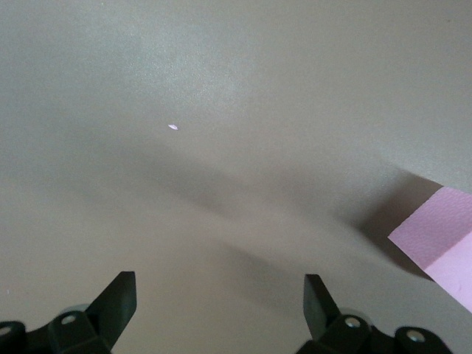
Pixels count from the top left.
tool tip to the pink block at <435, 236> (centimetres): 15
